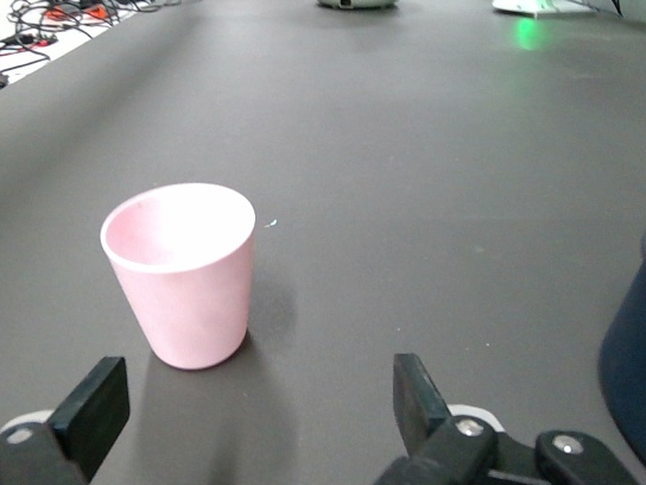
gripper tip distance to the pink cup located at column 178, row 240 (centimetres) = 12.9
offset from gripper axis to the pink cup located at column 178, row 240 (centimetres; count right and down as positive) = [-5.7, -3.7]
